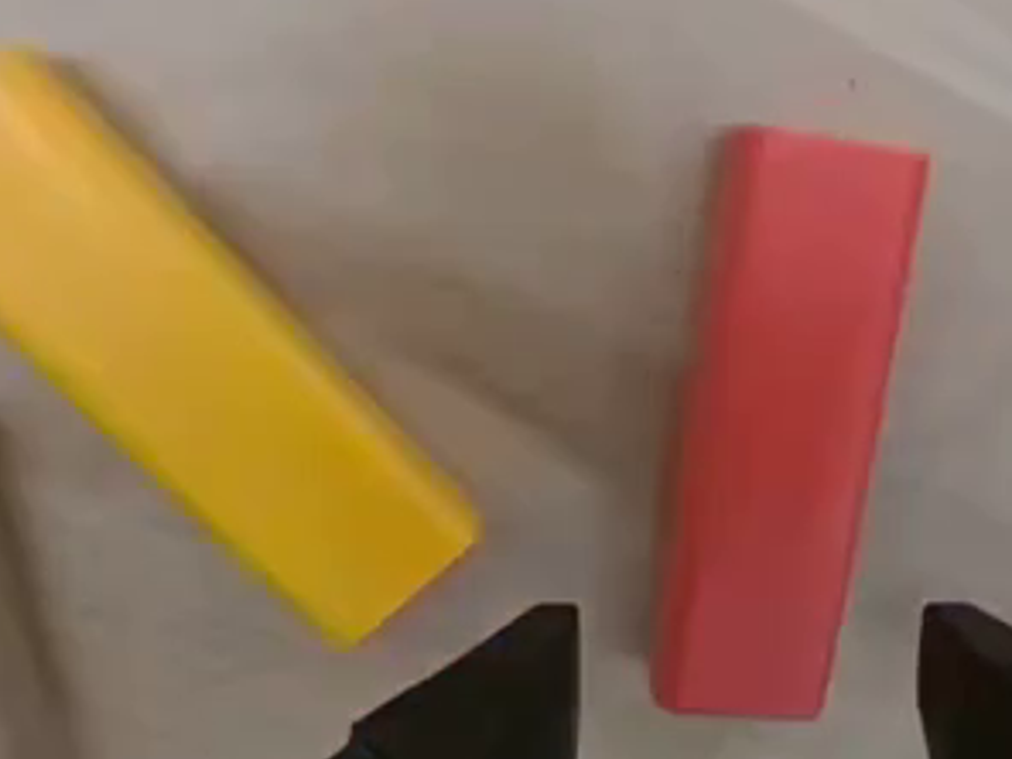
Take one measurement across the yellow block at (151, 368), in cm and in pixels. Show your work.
Actual size ≈ 2.5 cm
Endpoints: (94, 426), (251, 269)
Size in pixels = √((251 - 94)² + (426 - 269)²) = 222 px
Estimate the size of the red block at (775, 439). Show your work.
Actual size ≈ 7.5 cm
Endpoints: (730, 715), (826, 139)
Size in pixels = √((826 - 730)² + (715 - 139)²) = 584 px
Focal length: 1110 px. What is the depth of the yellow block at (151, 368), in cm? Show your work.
Depth = focal length × actual size / size in pixels = 1110 × 2.5 / 222 = 12.5 cm
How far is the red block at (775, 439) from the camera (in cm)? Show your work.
Depth = focal length × actual size / size in pixels = 1110 × 7.5 / 584 = 14.3 cm
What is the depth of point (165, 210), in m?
0.12
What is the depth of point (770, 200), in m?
0.13
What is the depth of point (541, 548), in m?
0.15
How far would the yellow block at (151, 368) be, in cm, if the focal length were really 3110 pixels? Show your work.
Depth = focal length × actual size / size in pixels = 3110 × 2.5 / 222 = 35.0 cm
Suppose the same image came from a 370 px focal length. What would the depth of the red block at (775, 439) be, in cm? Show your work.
Depth = focal length × actual size / size in pixels = 370 × 7.5 / 584 = 4.8 cm
